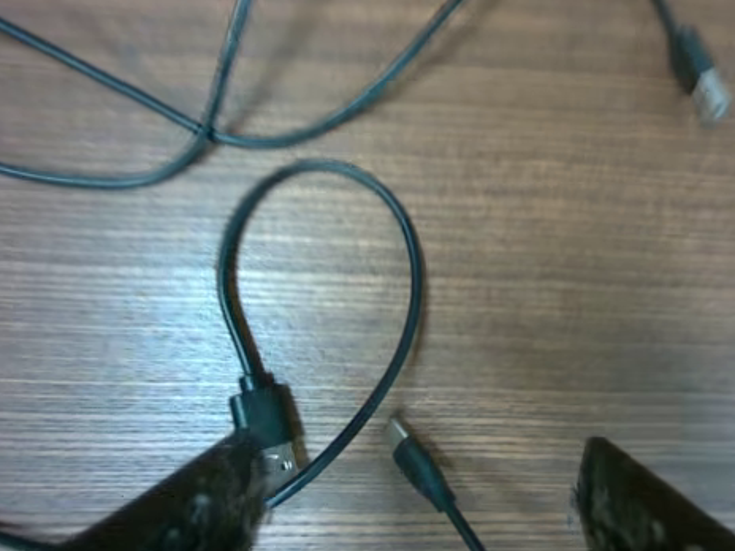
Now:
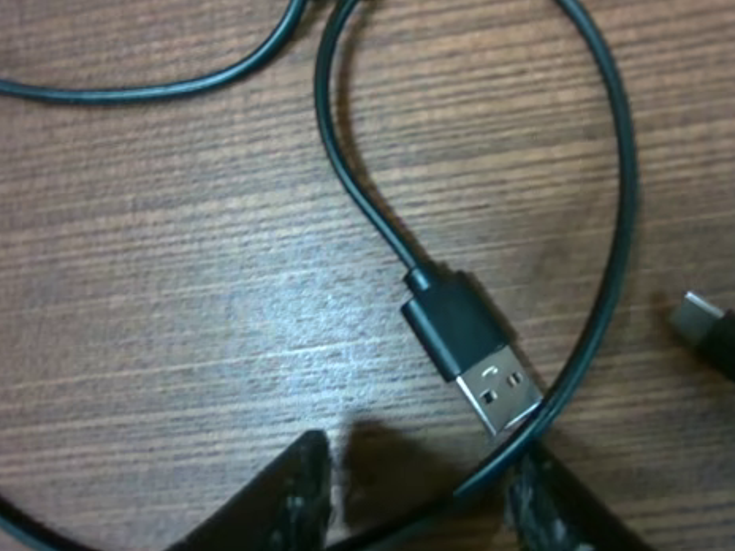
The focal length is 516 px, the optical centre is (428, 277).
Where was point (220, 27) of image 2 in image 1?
[140, 143]
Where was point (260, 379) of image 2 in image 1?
[118, 399]
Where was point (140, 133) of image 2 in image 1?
[63, 206]
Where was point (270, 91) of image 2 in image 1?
[167, 197]
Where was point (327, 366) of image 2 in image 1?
[169, 397]
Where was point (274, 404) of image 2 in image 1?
[125, 419]
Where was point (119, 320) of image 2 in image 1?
[17, 341]
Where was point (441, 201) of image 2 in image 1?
[270, 297]
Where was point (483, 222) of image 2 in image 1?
[295, 316]
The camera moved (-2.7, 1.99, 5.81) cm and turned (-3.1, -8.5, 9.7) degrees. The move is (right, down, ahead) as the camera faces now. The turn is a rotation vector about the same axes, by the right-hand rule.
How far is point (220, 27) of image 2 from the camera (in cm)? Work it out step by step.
In image 1: (140, 143)
Lens distortion: small
Corrected for the turn = (140, 143) rotated by (3.1, 8.5, -9.7) degrees = (211, 165)
Shift in y = 165 - 27 = 138 px
Pixels from centre = 165 - 277 = -112 px
Depth = (focal length * move down - pixels from centre * move ahead) / shift = (516 * 1.99 - (-112) * 5.81) / 138 = (1026.84 - (-650.72)) / 138 = 1677.56 / 138 = 12.2 cm
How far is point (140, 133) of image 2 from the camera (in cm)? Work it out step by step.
In image 1: (63, 206)
Lens distortion: small
Corrected for the turn = (63, 206) rotated by (3.1, 8.5, -9.7) degrees = (158, 236)
Shift in y = 236 - 133 = 103 px
Pixels from centre = 236 - 277 = -41 px
Depth = (focal length * move down - pixels from centre * move ahead) / shift = (516 * 1.99 - (-41) * 5.81) / 103 = (1026.84 - (-238.21)) / 103 = 1265.05 / 103 = 12.3 cm
